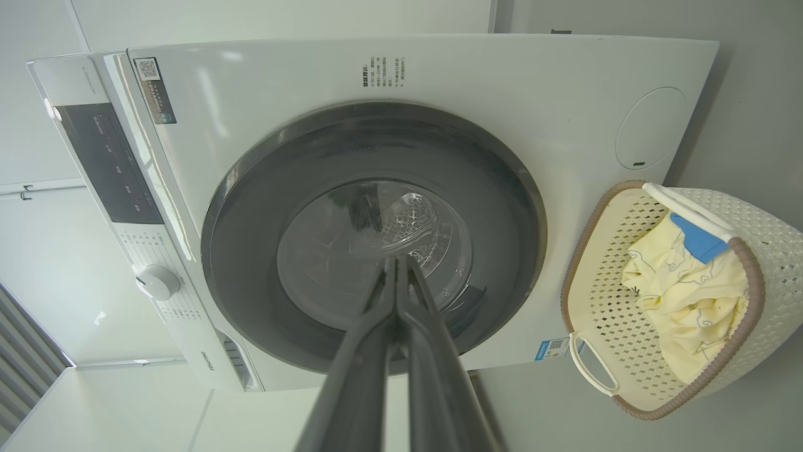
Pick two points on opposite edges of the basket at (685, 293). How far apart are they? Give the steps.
Actual size ≈ 30.2 cm
Opposite edges: (635, 416), (726, 195)
Size in the image = √((726 - 635)² + (416 - 195)²) = 239 px
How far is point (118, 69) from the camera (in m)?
0.30
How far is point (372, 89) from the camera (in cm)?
34.1
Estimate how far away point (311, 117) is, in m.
0.32
